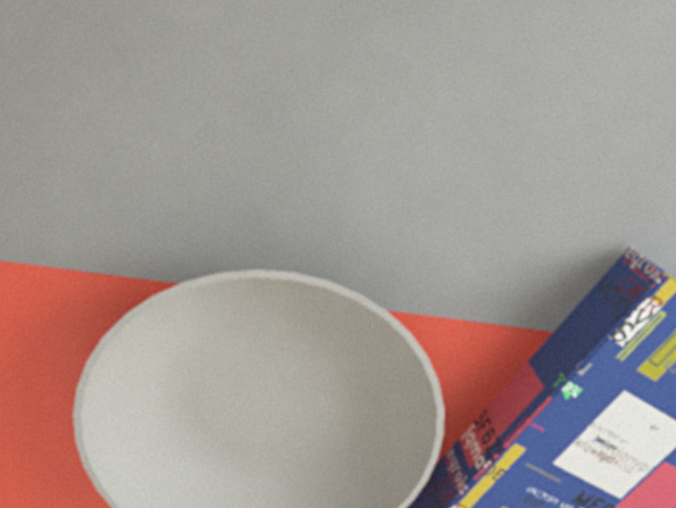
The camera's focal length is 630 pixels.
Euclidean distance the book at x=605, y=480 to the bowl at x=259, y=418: 6.2 in
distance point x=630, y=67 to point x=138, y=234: 7.7 in
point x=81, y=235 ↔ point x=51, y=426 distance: 3.8 in
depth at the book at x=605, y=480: 11.0 in
